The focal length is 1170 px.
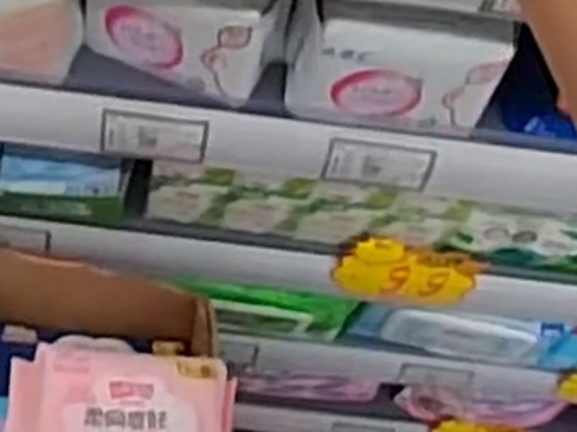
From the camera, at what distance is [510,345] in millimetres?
1016

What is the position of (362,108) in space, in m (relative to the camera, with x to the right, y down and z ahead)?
(0.042, -0.062, 0.695)

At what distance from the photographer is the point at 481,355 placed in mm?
1050

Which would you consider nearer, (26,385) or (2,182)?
(26,385)

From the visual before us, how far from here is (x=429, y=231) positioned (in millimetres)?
851

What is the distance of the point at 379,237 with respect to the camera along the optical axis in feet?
2.797

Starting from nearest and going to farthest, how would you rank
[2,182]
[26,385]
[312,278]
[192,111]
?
[26,385] → [192,111] → [2,182] → [312,278]

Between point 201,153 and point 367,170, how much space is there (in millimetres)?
103

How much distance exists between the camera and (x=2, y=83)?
2.239 feet

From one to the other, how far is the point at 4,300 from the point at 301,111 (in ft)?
0.799

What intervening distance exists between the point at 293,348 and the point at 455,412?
23.5 cm

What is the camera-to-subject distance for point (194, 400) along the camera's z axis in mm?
626

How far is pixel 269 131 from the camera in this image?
715 millimetres

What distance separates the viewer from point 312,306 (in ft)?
3.170

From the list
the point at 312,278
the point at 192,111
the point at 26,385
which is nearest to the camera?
the point at 26,385

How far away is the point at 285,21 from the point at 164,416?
24.5 cm

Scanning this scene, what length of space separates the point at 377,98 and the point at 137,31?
0.143 meters

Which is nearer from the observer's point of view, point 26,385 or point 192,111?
point 26,385

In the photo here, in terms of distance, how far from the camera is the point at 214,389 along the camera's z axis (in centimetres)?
63.7

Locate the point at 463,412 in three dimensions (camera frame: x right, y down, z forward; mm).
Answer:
(180, 205, 1231)

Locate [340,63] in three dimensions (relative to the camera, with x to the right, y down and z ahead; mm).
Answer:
(27, -83, 654)

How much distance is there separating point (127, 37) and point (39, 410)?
223 mm
